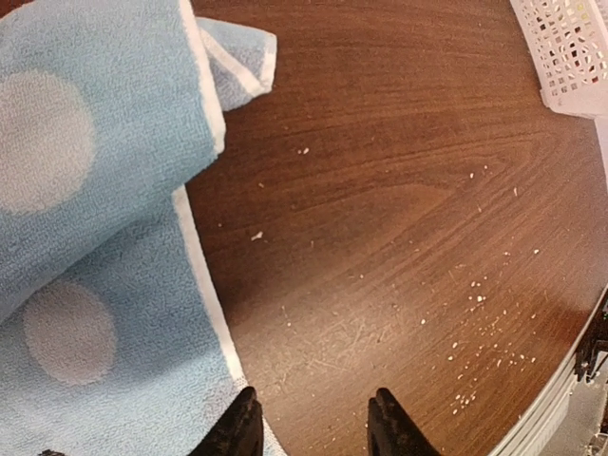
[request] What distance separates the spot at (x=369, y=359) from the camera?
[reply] Around 6.7 in
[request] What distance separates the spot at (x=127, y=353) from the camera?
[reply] Around 4.5 in
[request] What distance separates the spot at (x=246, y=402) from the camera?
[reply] Around 3.1 in
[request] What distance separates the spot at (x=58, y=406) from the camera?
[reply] Around 3.9 in
